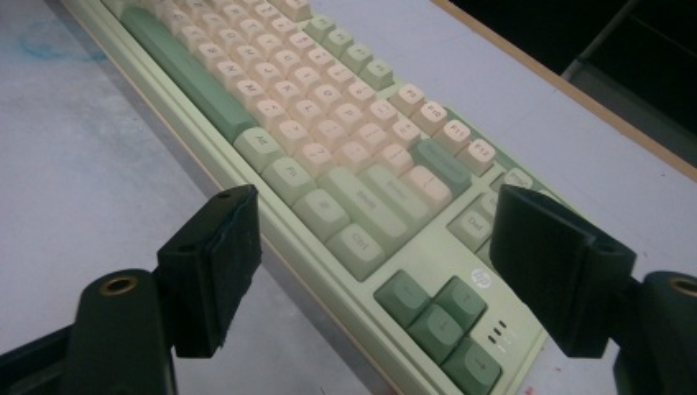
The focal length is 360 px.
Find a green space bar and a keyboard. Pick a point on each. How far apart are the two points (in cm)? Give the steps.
Green space bar: pixel (216, 102), depth ≈ 18.4 cm
Keyboard: pixel (298, 119), depth ≈ 19.8 cm
Gap across the image ≈ 4.1 cm
Depth gap = 19.8 − 18.4 = 1.4 cm
Straight-line distance = √(gap across the image² + depth gap²) = √(4.1² + 1.4²) = 4.3 cm
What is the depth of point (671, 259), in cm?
26.6
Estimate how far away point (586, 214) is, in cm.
26.9
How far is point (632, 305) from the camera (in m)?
0.07
